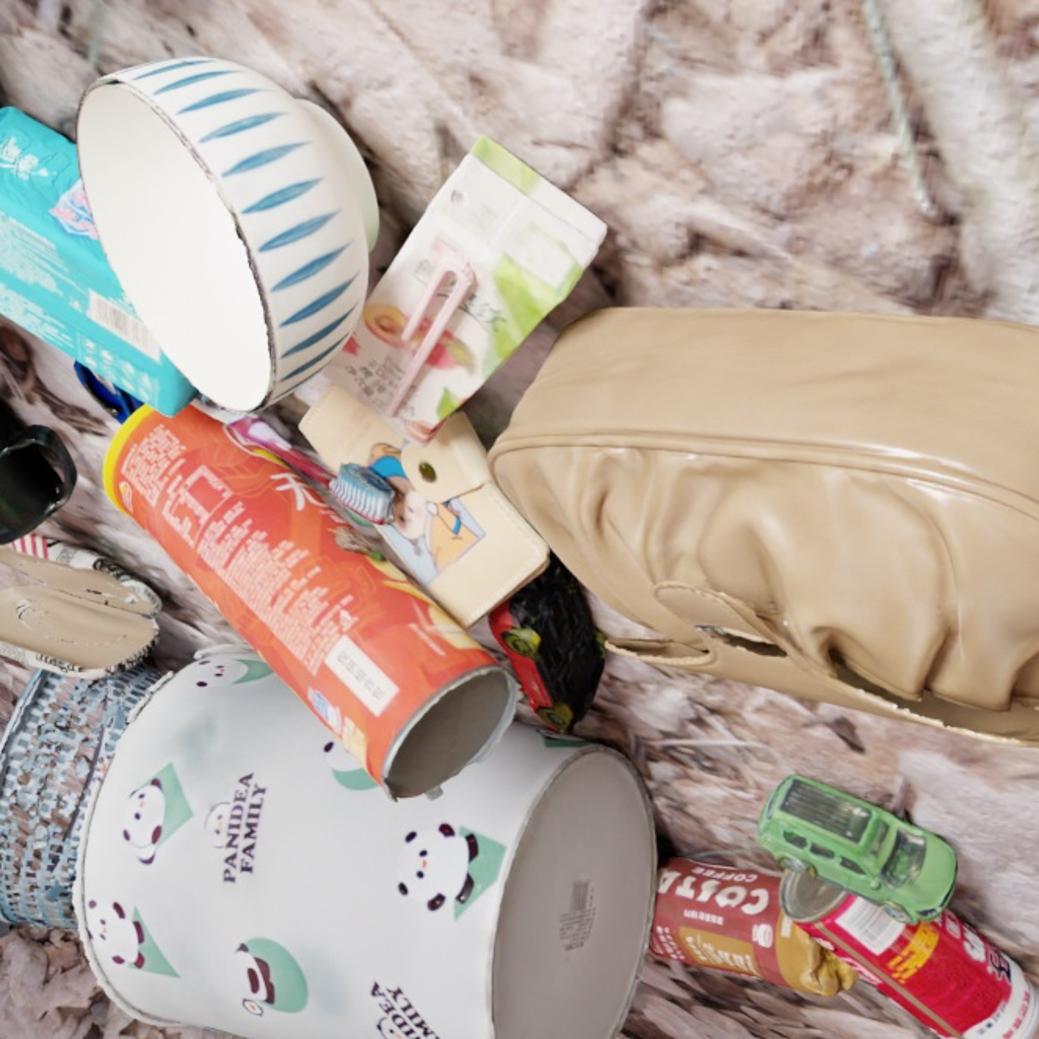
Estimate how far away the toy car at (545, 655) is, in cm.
65.5
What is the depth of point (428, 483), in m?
0.58
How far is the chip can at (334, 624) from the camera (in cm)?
62.0
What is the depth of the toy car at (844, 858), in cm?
66.5
